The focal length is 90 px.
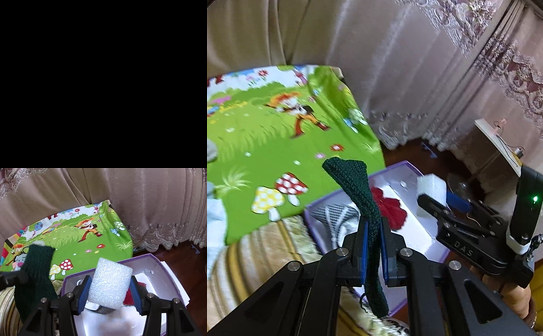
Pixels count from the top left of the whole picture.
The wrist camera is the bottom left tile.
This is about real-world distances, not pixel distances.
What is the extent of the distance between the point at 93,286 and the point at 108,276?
0.90 inches

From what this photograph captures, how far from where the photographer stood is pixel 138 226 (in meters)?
0.763

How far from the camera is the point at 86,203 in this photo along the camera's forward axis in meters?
0.695

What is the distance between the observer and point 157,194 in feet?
1.725

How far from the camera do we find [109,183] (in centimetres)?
53.7

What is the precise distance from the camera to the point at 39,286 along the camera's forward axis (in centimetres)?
10.8

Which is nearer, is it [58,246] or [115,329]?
[115,329]

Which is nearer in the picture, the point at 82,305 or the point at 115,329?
the point at 82,305

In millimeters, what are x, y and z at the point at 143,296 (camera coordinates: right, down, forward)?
(36, 41, 72)

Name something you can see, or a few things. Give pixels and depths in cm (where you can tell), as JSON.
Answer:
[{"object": "box", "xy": [173, 279]}, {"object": "white foam block", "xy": [109, 284], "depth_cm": 10.5}]

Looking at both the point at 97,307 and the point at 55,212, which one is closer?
the point at 97,307

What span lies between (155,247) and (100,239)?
78.9 cm

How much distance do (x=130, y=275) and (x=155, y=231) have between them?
2.727 feet

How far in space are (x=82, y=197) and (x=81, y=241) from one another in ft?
1.508

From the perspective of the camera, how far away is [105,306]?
0.323ft

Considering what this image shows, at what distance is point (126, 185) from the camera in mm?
516

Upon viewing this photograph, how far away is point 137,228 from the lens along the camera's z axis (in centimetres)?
77.7

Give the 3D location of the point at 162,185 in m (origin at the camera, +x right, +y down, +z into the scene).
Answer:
(0.435, -0.517, 0.459)
